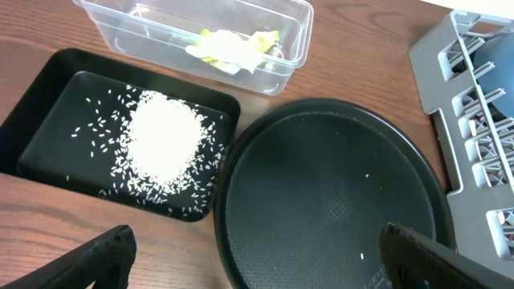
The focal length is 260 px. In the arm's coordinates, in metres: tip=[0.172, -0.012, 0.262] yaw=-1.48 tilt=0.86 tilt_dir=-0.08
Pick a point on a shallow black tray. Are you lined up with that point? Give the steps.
Shallow black tray: at (70, 61)
Spot straight below the gripper: (218, 247)
Error right in the image: about -0.231 m
Error up in the image: about 0.249 m
Image right, in the arm's axes = (cos(yaw), sin(yaw)) = (cos(-1.48), sin(-1.48)) = (0.091, -0.996)
Image up, in the arm's axes = (-sin(yaw), cos(yaw)) = (0.996, 0.091)
Move = error right * image right + error up * image up = -0.231 * (0.091, -0.996) + 0.249 * (0.996, 0.091) = (0.227, 0.253) m
New position = tip + move = (0.172, -0.012) + (0.227, 0.253) = (0.399, 0.241) m
Distance to move = sqrt(0.227^2 + 0.253^2) = 0.340 m
Lined up (within 0.02 m)? 0.340 >= 0.02, so no
